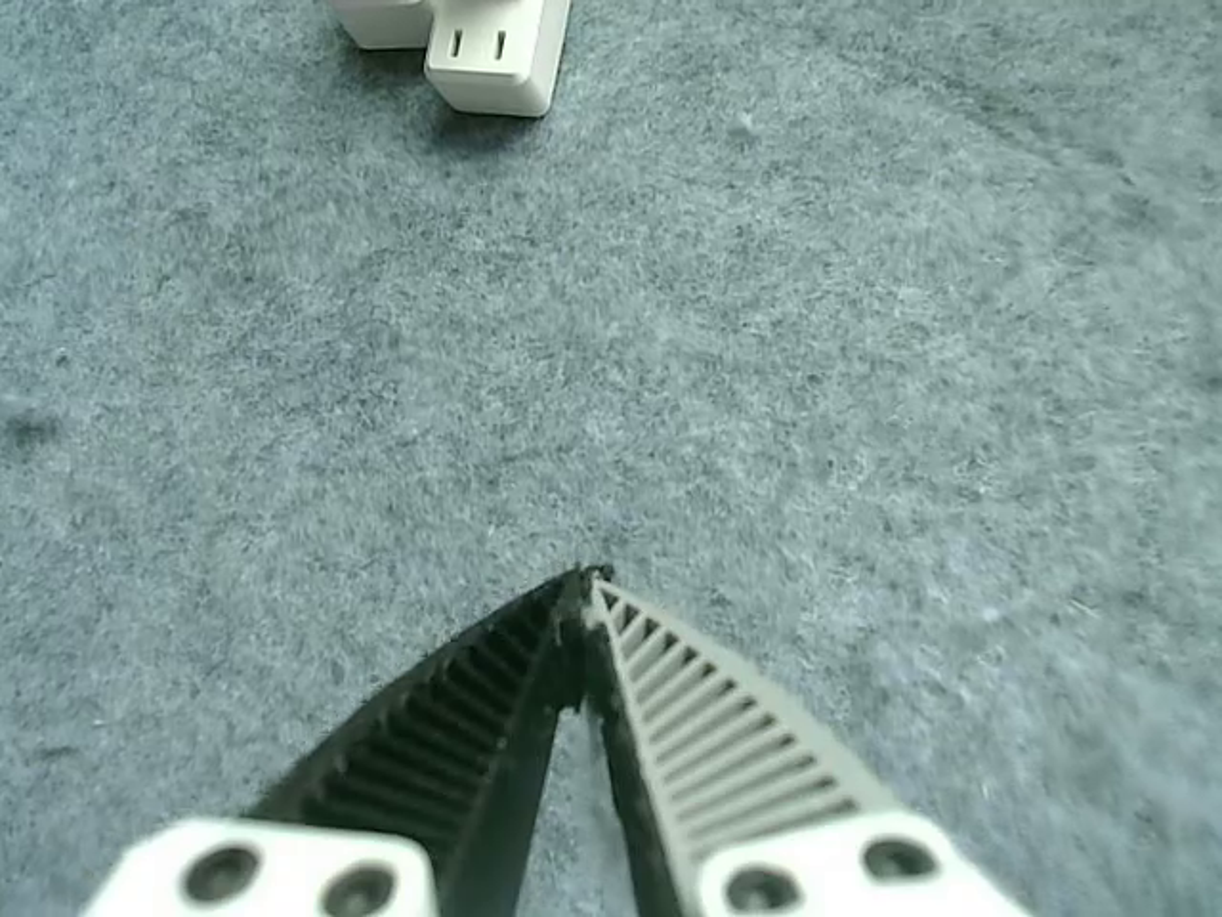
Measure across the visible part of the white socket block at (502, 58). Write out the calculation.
True span ~ 3.3 cm
Edge pixels: (426, 58), (558, 58)
Span in the image = 558 - 426 = 132 px
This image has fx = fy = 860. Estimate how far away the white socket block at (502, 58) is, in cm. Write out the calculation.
Depth = focal length * true span / span in the image = 860 * 3.3 / 132 = 21.5 cm
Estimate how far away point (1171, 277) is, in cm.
18.3
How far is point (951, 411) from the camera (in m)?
0.185
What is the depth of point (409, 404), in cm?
21.4
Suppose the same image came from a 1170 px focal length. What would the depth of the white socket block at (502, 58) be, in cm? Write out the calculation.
Depth = focal length * true span / span in the image = 1170 * 3.3 / 132 = 29.2 cm
